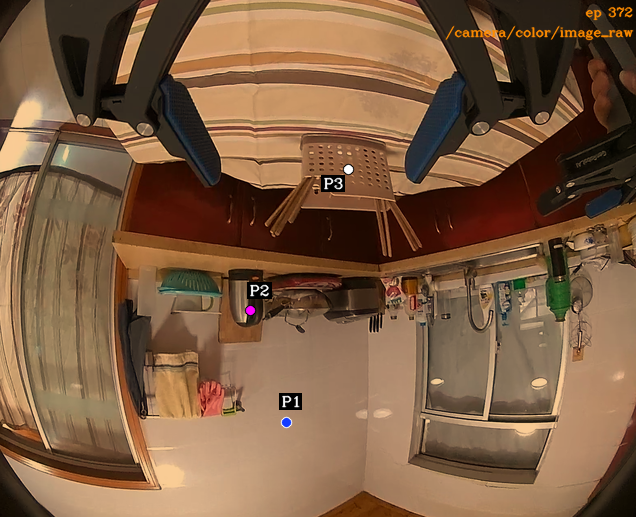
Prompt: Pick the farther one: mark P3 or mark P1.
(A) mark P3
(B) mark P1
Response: B

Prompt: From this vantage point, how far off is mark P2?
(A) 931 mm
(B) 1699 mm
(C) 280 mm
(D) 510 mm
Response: A

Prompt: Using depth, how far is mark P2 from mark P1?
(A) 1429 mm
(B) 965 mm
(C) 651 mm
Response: B

